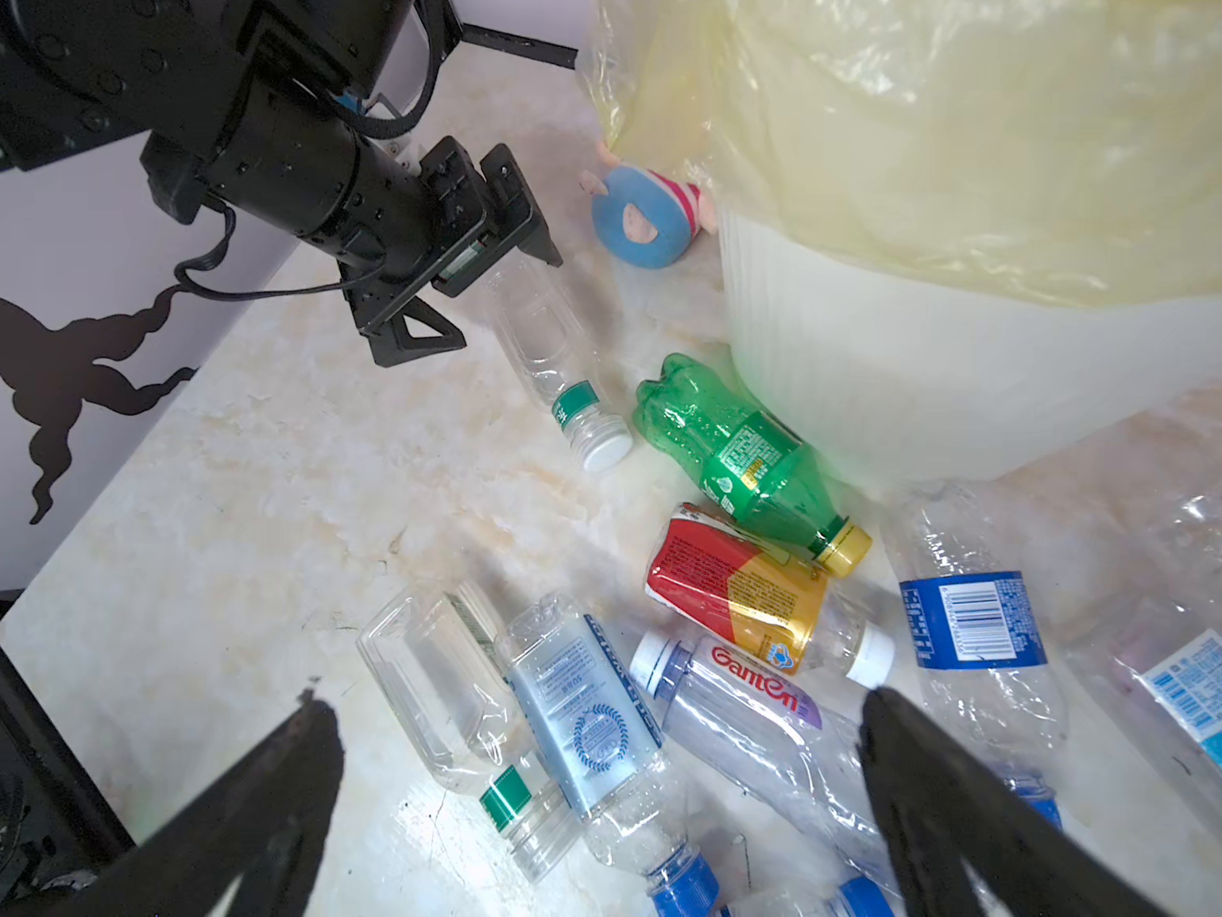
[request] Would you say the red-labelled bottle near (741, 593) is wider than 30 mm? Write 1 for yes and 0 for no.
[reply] 1
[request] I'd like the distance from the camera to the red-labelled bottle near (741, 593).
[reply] ~288 mm.
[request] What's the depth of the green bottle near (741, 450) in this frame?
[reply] ~313 mm.
